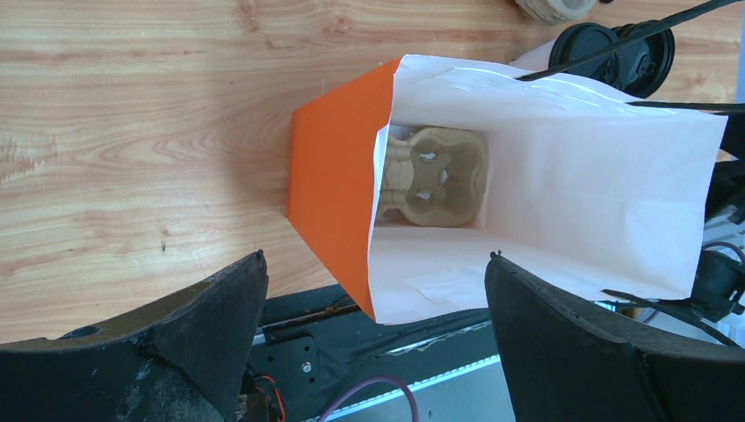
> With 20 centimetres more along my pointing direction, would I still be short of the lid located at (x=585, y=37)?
Yes
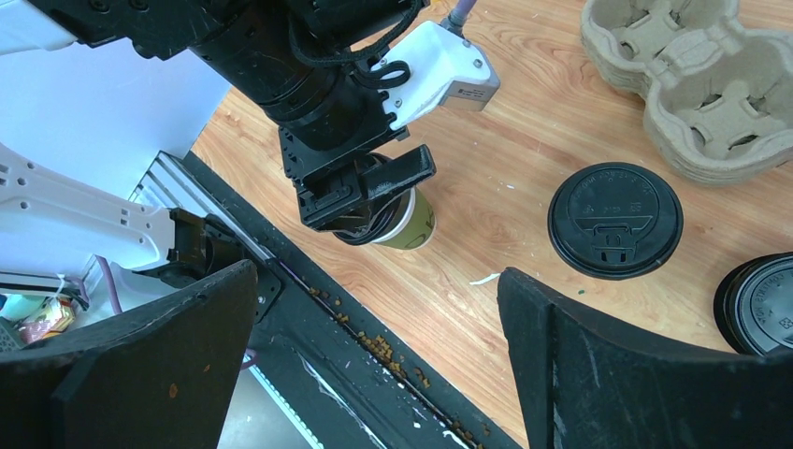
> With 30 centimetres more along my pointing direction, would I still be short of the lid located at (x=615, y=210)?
No
